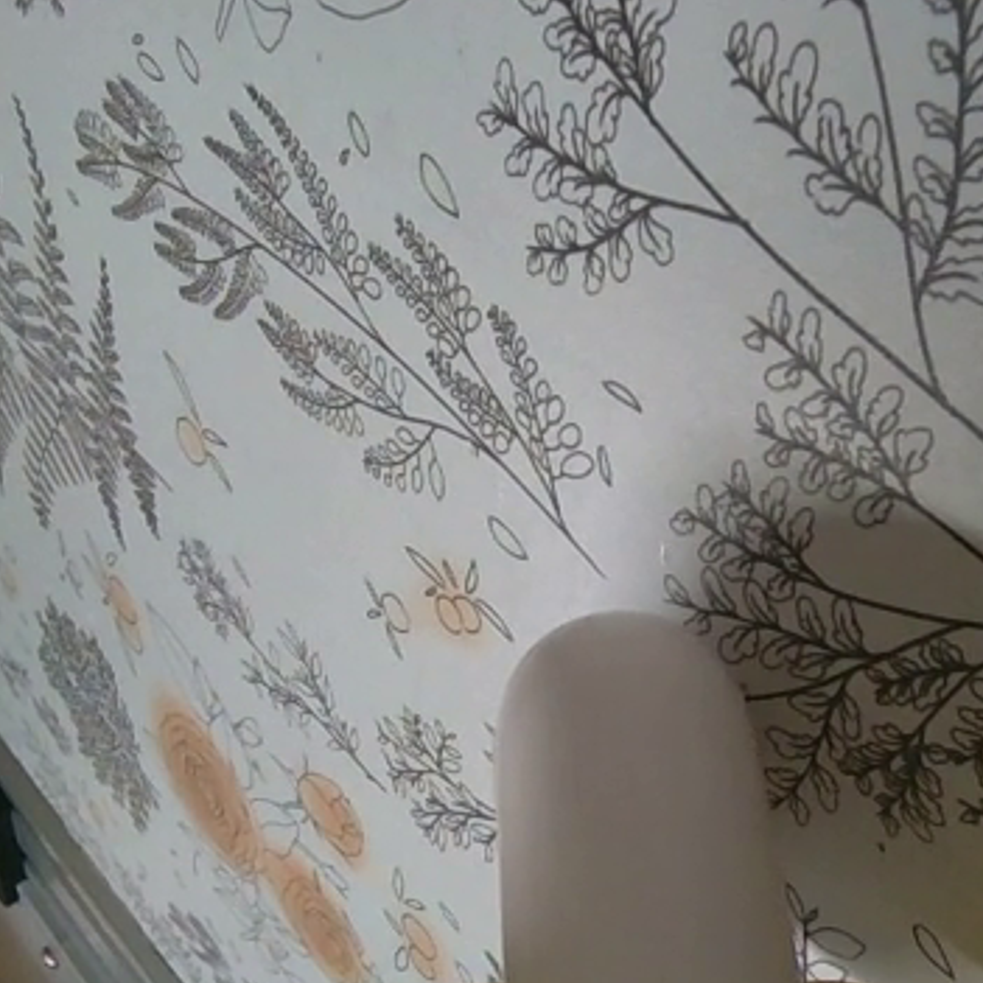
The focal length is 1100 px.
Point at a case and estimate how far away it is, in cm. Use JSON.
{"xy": [653, 928], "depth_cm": 7.4}
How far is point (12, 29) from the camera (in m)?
0.159
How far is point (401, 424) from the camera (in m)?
0.127
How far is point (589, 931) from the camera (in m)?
0.075
